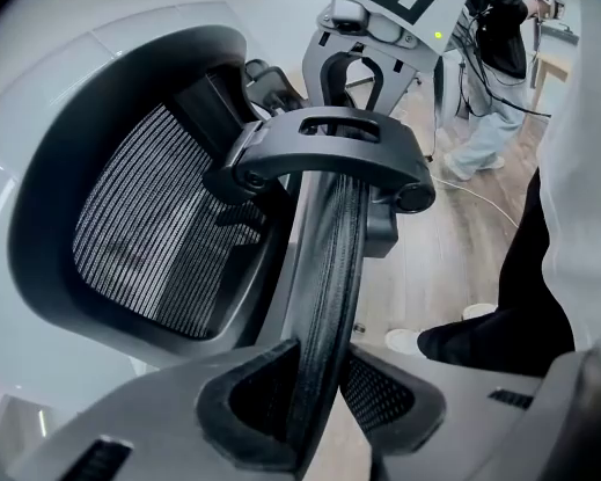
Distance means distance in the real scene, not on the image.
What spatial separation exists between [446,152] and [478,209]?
0.559 m

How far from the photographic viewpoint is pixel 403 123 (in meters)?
1.363

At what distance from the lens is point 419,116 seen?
4.289 ft

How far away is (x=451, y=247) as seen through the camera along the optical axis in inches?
27.39

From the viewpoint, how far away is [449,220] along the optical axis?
0.757 metres

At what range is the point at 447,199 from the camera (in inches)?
32.35

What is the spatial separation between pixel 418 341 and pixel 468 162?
116.2 centimetres

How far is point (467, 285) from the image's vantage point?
576 millimetres

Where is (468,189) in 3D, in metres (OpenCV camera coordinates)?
(0.985, -0.340, 0.765)

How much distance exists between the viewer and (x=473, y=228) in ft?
2.181

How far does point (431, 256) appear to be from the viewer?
736 millimetres

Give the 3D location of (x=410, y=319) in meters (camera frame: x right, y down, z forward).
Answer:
(0.503, 0.357, 0.656)

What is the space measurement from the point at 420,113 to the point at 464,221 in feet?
4.523

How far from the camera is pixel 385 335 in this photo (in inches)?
27.41

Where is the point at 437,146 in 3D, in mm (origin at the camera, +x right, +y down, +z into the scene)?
(1016, -758, 1042)

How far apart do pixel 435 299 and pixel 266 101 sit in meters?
2.020
